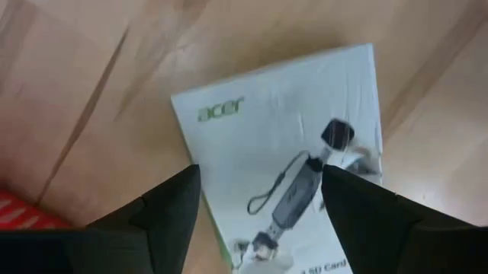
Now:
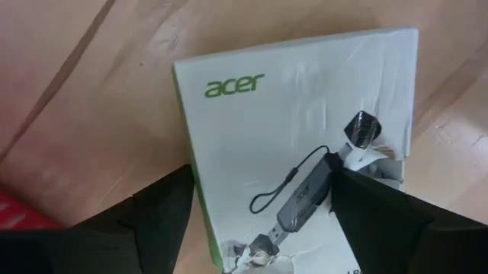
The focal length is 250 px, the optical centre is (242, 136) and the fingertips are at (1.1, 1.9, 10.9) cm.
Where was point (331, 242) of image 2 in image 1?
[322, 236]
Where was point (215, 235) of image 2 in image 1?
[221, 235]
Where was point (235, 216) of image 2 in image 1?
[237, 217]
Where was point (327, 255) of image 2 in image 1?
[320, 248]
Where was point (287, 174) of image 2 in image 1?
[276, 179]
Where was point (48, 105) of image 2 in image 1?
[77, 140]
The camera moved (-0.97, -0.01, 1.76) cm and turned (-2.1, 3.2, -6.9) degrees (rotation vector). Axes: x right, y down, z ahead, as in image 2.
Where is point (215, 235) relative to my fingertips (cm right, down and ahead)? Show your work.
In image 1: (221, 235)
Lens distortion: small
Without the rotation = (221, 235) rotated by (2.1, -3.2, 6.9) degrees = (196, 221)
Parallax in x = 196 - 215 = -19 px
Pixels from centre = 196 - 242 = -46 px
Depth = (focal length * move right - pixels from centre * move ahead) / parallax = (250 * (-0.97) - (-46) * 1.76) / (-19) = (-242.5 - (-80.96)) / (-19) = -161.54 / (-19) = 8.5 cm
Right of the camera = (x - centre x) * depth / focal length = (215 - 242) * 8.5 / 250 = -0.9 cm
Down from the camera = (y - centre y) * depth / focal length = (235 - 136) * 8.5 / 250 = 3.4 cm
From the fingertips = (right, down, depth) - fingertips = (-0.9, 3.4, 8.5) - (1.1, 1.9, 10.9) = (-2.0, 1.5, -2.4) cm
Between the fingers? maybe
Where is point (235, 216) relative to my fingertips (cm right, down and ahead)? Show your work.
In image 1: (237, 217)
Lens distortion: small
Without the rotation = (237, 217) rotated by (2.1, -3.2, 6.9) degrees = (214, 205)
Parallax in x = 214 - 235 = -21 px
Pixels from centre = 214 - 242 = -28 px
Depth = (focal length * move right - pixels from centre * move ahead) / parallax = (250 * (-0.97) - (-28) * 1.76) / (-21) = (-242.5 - (-49.28)) / (-21) = -193.22 / (-21) = 9.2 cm
Right of the camera = (x - centre x) * depth / focal length = (235 - 242) * 9.2 / 250 = -0.3 cm
Down from the camera = (y - centre y) * depth / focal length = (216 - 136) * 9.2 / 250 = 2.9 cm
From the fingertips = (right, down, depth) - fingertips = (-0.3, 2.9, 9.2) - (1.1, 1.9, 10.9) = (-1.4, 1.0, -1.7) cm
Between the fingers? yes
